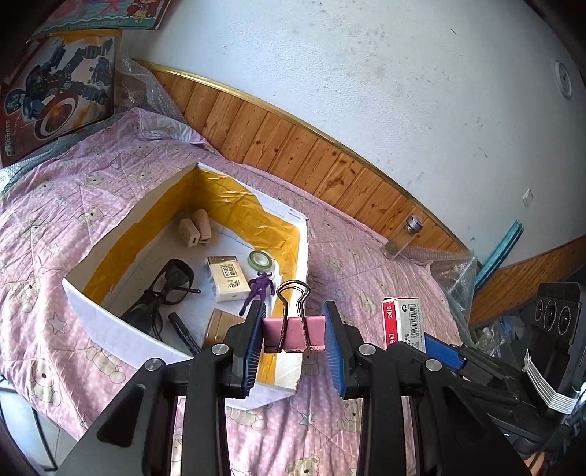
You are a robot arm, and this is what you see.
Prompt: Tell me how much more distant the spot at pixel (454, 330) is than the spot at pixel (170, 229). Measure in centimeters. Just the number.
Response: 31.1

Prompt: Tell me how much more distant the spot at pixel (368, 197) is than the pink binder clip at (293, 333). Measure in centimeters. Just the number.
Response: 67.4

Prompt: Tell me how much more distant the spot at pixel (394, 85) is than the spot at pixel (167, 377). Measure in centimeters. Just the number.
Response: 47.0

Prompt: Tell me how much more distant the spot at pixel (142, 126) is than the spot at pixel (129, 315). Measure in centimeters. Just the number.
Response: 28.3

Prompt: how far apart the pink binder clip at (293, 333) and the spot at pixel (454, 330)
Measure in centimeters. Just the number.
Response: 89.3

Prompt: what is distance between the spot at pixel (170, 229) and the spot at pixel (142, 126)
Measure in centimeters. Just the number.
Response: 42.6

